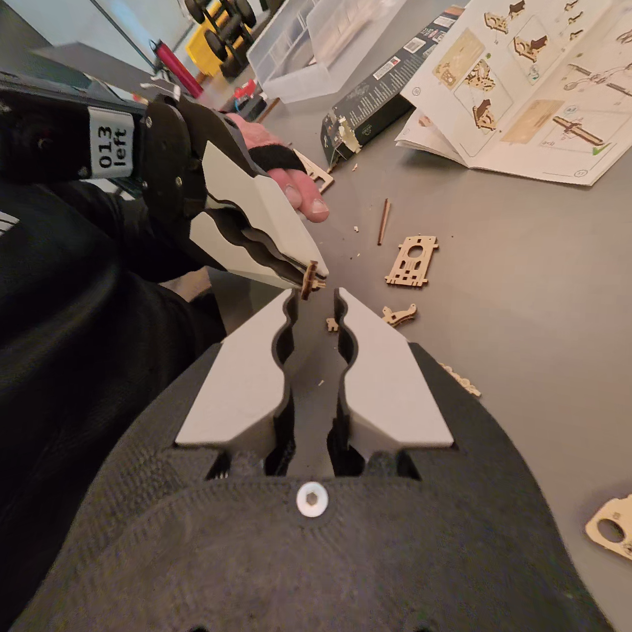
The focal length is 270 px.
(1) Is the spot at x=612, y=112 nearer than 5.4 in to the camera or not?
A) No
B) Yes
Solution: A
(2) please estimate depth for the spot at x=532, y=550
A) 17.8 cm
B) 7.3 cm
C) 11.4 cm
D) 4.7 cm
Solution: D
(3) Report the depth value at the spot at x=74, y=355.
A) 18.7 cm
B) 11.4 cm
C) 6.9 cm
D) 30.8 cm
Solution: A
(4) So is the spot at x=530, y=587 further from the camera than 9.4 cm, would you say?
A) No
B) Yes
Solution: A
